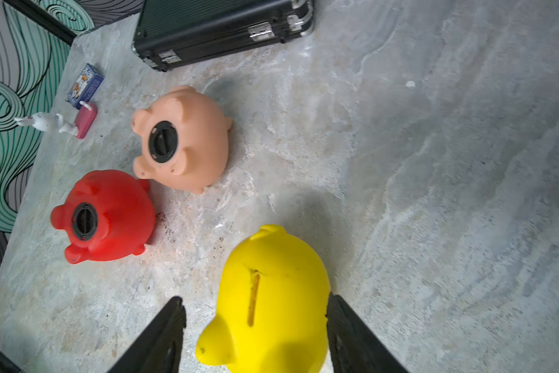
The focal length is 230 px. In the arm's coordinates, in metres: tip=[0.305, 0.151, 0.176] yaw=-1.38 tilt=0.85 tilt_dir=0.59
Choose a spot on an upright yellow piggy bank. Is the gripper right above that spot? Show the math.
Upright yellow piggy bank: at (275, 259)
Spot straight below the gripper: (298, 285)
Error right in the picture ~ -0.016 m
Error up in the picture ~ 0.017 m
Picture right, in the arm's axes = (cos(yaw), sin(yaw)) = (cos(-1.38), sin(-1.38)) = (0.190, -0.982)
Picture up, in the arm's axes = (-sin(yaw), cos(yaw)) = (0.982, 0.190)
Move = error right * picture right + error up * picture up = -0.016 * (0.190, -0.982) + 0.017 * (0.982, 0.190) = (0.014, 0.019) m
Target = tip + move = (0.305, 0.151) + (0.014, 0.019) = (0.319, 0.170) m
Length of the move = sqrt(0.014**2 + 0.019**2) = 0.024 m
Lined up (within 0.02 m)? 0.024 >= 0.02, so no
